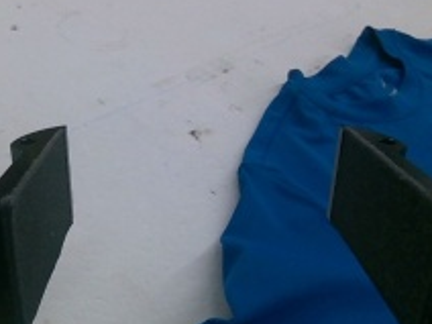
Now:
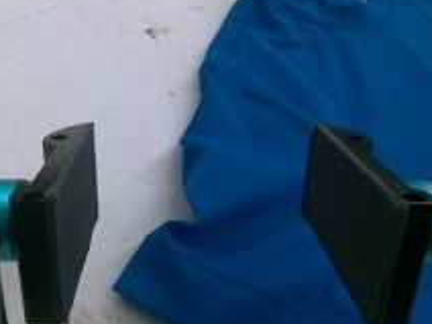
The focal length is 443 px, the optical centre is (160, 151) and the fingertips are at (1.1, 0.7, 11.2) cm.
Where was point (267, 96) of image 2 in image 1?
[302, 194]
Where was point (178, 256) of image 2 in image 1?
out of view
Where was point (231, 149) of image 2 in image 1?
[268, 247]
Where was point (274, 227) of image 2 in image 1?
[311, 323]
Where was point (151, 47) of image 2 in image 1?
[194, 148]
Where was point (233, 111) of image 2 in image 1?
[269, 209]
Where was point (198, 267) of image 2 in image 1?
out of view
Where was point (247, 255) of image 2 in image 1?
out of view
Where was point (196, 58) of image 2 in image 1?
[235, 156]
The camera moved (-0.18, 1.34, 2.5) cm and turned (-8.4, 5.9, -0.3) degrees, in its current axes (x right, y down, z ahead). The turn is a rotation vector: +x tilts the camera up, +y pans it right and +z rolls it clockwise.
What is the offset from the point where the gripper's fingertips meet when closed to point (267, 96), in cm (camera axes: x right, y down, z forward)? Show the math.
Same point in image 1: (302, 194)
Lens distortion: small
Corrected for the turn = (302, 194) rotated by (8.4, -5.9, 0.3) degrees = (253, 129)
Shift in y = 129 − 96 = 33 px
Pixels from centre = 129 − 151 = -22 px
Depth = (focal length × move down − pixels from centre × move ahead) ÷ shift = (443 × 1.34 − (-22) × 2.5) ÷ 33 = (593.62 − (-55)) ÷ 33 = 648.62 ÷ 33 = 19.7 cm
Right of the camera = (x − centre x) × depth ÷ focal length = (267 − 160) × 19.7 ÷ 443 = 4.8 cm
Down from the camera = (y − centre y) × depth ÷ focal length = (96 − 151) × 19.7 ÷ 443 = -2.4 cm
From the fingertips = (right, down, depth) − fingertips = (4.8, -2.4, 19.7) − (1.1, 0.7, 11.2) = (3.7, -3.1, 8.5) cm
Between the fingers? no
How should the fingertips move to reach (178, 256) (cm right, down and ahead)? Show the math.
Same point in image 1: out of view, so can't triangulate
Depth by eye ≈ 14.1 cm
Right of the camera = (x − centre x) × depth ÷ focal length = (178 − 160) × 14.1 ÷ 443 = 0.6 cm
Down from the camera = (y − centre y) × depth ÷ focal length = (256 − 151) × 14.1 ÷ 443 = 3.3 cm
From the fingertips = (right, down, depth) − fingertips = (0.6, 3.3, 14.1) − (1.1, 0.7, 11.2) = (-0.5, 2.6, 2.9) cm
Between the fingers? no
